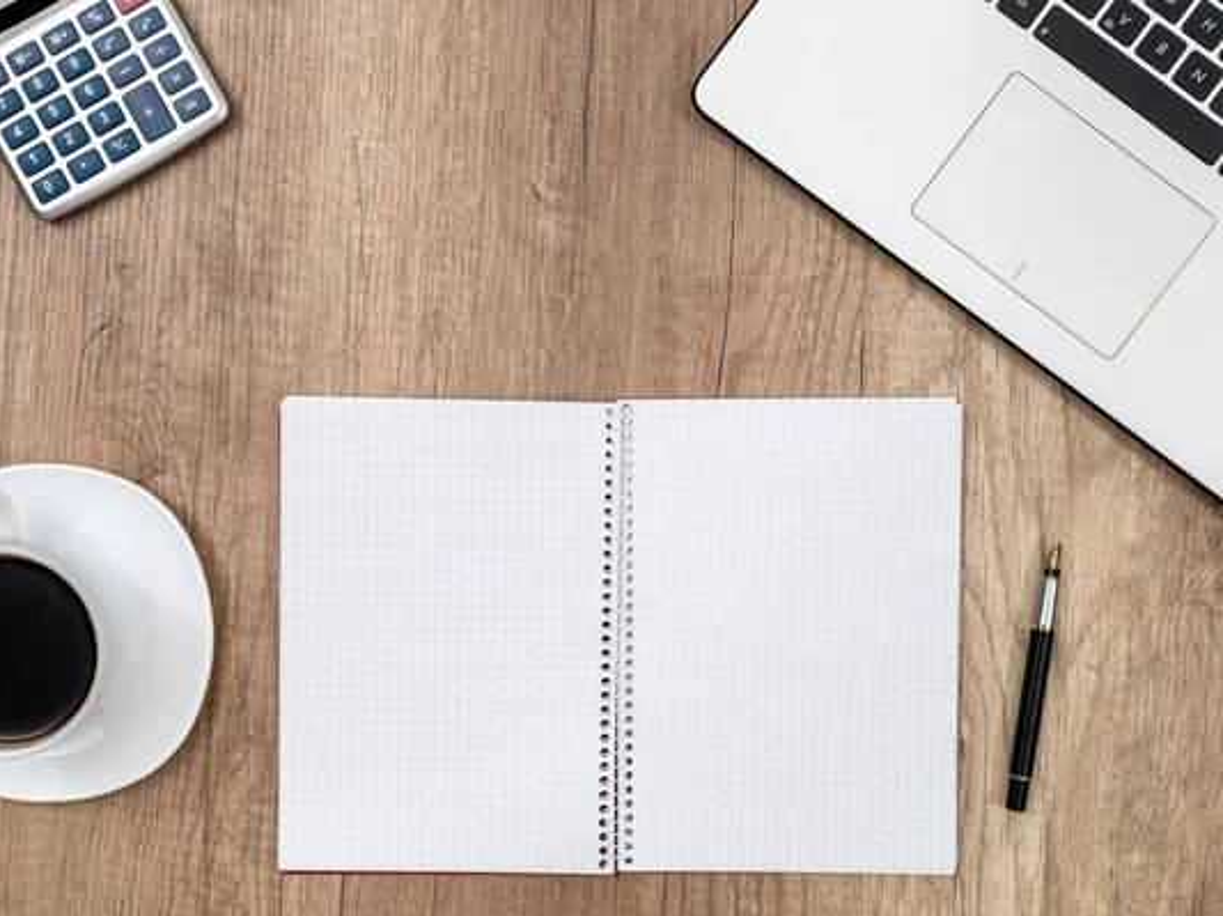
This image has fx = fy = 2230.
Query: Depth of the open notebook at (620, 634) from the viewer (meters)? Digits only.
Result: 0.996
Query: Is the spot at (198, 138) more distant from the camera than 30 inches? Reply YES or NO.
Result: YES
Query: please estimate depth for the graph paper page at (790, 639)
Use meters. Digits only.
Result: 0.995
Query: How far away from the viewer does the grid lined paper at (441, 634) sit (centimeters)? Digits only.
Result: 99.5
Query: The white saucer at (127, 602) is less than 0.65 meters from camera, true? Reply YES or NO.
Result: NO
